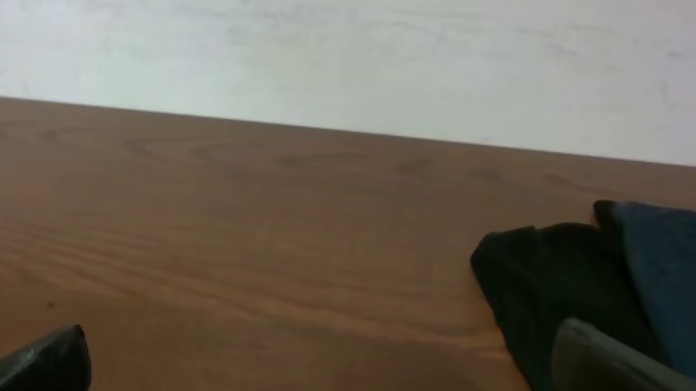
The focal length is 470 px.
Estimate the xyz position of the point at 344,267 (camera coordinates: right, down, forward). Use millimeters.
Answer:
(-4, 58, 382)

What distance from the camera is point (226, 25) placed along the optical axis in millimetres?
562

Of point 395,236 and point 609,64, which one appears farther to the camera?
point 609,64

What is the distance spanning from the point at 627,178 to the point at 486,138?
157 mm

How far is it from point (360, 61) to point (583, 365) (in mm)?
513

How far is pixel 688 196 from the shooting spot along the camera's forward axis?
0.512 m

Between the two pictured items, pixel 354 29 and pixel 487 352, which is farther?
pixel 354 29

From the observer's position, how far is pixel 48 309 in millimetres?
318

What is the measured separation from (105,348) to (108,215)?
16.4cm

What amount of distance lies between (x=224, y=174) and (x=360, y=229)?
0.552 feet

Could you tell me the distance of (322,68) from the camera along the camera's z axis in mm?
573

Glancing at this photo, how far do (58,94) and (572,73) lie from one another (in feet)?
2.198

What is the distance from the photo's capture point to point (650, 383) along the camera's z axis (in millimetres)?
72

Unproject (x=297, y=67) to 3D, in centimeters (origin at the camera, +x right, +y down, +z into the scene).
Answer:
(-6.2, -15.9, 57.6)

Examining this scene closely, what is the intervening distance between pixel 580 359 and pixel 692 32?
1.825 ft

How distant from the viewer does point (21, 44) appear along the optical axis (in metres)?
0.608

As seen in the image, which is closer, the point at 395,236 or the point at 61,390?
the point at 61,390

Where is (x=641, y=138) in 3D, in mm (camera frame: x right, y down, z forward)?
(339, -67, 565)

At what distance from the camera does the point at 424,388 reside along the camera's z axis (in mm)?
289

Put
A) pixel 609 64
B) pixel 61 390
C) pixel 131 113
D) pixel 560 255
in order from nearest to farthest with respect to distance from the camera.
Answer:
pixel 61 390
pixel 560 255
pixel 609 64
pixel 131 113

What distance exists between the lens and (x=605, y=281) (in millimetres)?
356

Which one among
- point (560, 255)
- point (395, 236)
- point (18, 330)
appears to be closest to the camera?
point (18, 330)

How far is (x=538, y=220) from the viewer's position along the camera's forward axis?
45.7 centimetres
